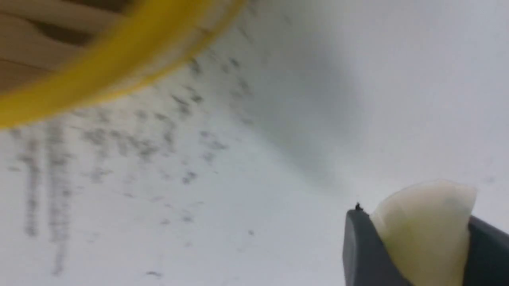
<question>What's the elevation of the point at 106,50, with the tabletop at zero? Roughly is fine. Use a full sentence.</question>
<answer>Measured up from the tabletop, the point at 106,50 is at 6 cm.</answer>
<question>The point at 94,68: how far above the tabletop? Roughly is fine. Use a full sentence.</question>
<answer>The point at 94,68 is 6 cm above the tabletop.</answer>
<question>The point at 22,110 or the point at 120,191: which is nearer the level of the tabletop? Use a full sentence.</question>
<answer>The one that's lower is the point at 120,191.</answer>
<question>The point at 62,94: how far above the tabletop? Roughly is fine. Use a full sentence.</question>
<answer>Relative to the tabletop, the height of the point at 62,94 is 6 cm.</answer>
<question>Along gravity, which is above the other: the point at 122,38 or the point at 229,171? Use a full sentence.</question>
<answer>Of the point at 122,38 and the point at 229,171, the point at 122,38 is higher.</answer>
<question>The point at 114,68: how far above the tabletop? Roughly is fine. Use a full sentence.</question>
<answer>Relative to the tabletop, the height of the point at 114,68 is 6 cm.</answer>
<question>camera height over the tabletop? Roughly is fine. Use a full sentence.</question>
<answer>The camera is 15 cm above the tabletop.</answer>
